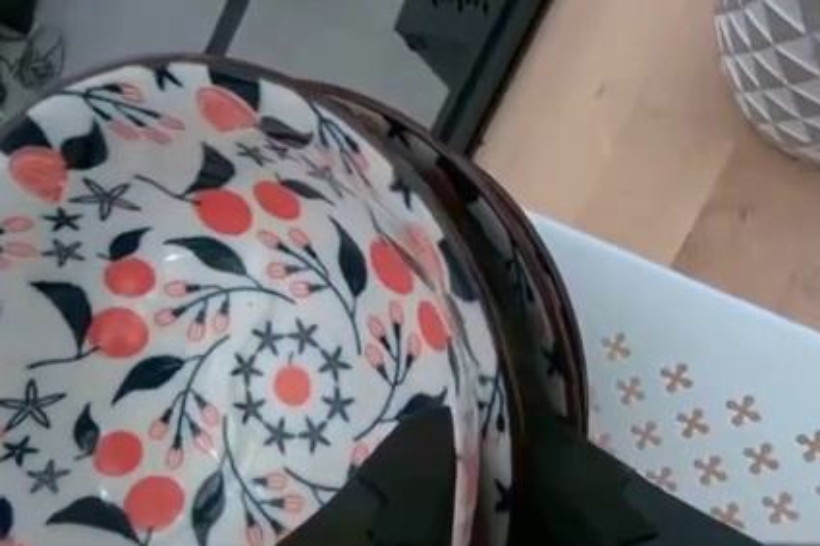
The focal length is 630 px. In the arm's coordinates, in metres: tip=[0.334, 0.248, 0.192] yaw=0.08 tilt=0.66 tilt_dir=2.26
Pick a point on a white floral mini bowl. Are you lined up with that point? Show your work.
White floral mini bowl: at (188, 321)
Spot straight below the gripper: (604, 417)
Gap right in the image ≈ -0.073 m
Gap up in the image ≈ 0.023 m
Image right, in the arm's axes = (cos(yaw), sin(yaw)) = (cos(0.08), sin(0.08)) = (0.997, 0.080)
Image up, in the arm's axes = (-sin(yaw), cos(yaw)) = (-0.080, 0.997)
Move = gap right × image right + gap up × image up = -0.073 × (0.997, 0.080) + 0.023 × (-0.080, 0.997) = (-0.075, 0.017) m
New position = tip + move = (0.334, 0.248) + (-0.075, 0.017) = (0.259, 0.265) m
Distance to move = √((-0.075)² + 0.017²) = 0.077 m
Lined up (within 0.02 m)? 0.077 ≥ 0.02, so no
